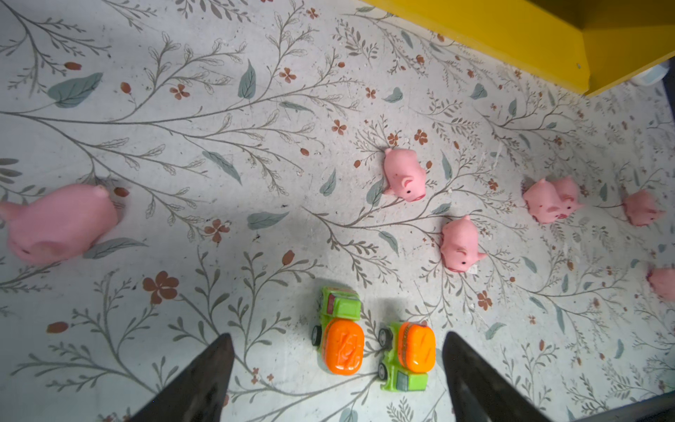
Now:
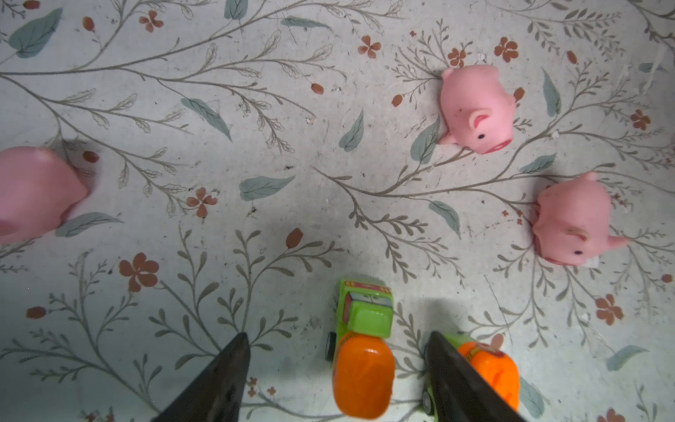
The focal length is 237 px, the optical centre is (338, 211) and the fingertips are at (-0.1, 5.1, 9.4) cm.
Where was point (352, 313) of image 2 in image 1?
[336, 305]
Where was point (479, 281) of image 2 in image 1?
[411, 285]
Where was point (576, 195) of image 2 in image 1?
[460, 228]
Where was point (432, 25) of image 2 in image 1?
[377, 118]
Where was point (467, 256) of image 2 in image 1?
[403, 268]
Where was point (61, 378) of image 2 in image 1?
[79, 387]
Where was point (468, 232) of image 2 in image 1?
[403, 252]
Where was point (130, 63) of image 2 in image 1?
[160, 121]
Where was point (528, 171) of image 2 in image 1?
[436, 212]
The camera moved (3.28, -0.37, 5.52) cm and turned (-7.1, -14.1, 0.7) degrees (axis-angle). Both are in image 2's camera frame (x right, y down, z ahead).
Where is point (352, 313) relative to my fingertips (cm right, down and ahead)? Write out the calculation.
Match in image 1: (336, 305)
Lens distortion: small
With the camera's turn undone = (336, 305) rotated by (7.1, 14.1, -0.7) degrees = (395, 274)
Parallax in x = 395 - 352 = 43 px
Pixels from centre = 395 - 338 = 57 px
Depth = (focal length * move right - pixels from centre * move ahead) / parallax = (237 * 3.28 - 57 * 5.52) / 43 = (777.36 - 314.64) / 43 = 462.72 / 43 = 10.8 cm
Right of the camera ~ 0.7 cm
Down from the camera ~ 4.3 cm
From the fingertips = (right, down, depth) - fingertips = (0.7, 4.3, 10.8) - (-0.1, 5.1, 9.4) = (0.8, -0.8, 1.4) cm
Is that point where the fingertips would close? maybe
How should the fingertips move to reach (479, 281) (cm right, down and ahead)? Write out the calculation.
Match in image 1: (411, 285)
Lens distortion: small, but non-square pixels can throw off triangulation
Depth by eye ~ 14.3 cm
Right of the camera ~ 8.6 cm
Down from the camera ~ 4.0 cm
From the fingertips = (right, down, depth) - fingertips = (8.6, 4.0, 14.3) - (-0.1, 5.1, 9.4) = (8.7, -1.1, 4.9) cm
Is that point where the fingertips would close? no
